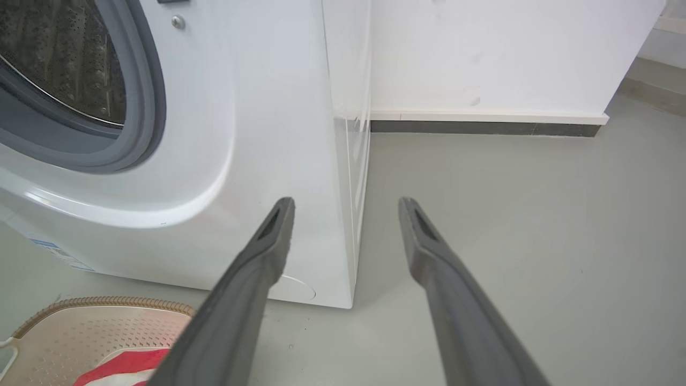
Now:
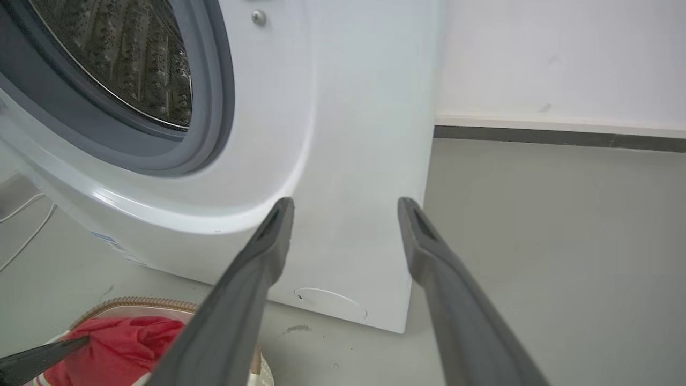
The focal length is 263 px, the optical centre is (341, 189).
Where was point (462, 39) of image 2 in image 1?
[399, 40]
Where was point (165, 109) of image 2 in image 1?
[106, 109]
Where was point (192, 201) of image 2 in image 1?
[135, 196]
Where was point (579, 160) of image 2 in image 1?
[505, 148]
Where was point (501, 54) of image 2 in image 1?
[434, 54]
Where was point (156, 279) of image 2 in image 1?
[105, 283]
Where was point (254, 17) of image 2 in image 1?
[173, 22]
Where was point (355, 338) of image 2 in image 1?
[307, 319]
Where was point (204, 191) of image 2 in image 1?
[146, 185]
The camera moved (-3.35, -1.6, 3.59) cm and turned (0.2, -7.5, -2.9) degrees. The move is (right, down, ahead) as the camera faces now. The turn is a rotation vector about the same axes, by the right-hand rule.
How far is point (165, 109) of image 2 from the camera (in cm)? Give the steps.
Same point in image 1: (106, 109)
Lens distortion: too large to triangulate
Depth ≈ 51.5 cm
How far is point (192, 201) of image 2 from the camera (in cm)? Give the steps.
Same point in image 1: (135, 196)
Lens distortion: small
Corrected for the turn = (135, 196) rotated by (-0.2, 7.5, 2.9) degrees = (186, 188)
Shift in y = 188 - 201 = -13 px
Pixels from centre = 188 - 189 = -1 px
Depth = (focal length · move down - pixels from centre · move ahead) / shift = (263 · (-1.6) - (-1) · 3.59) / (-13) = (-420.8 - (-3.59)) / (-13) = -417.21 / (-13) = 32.1 cm
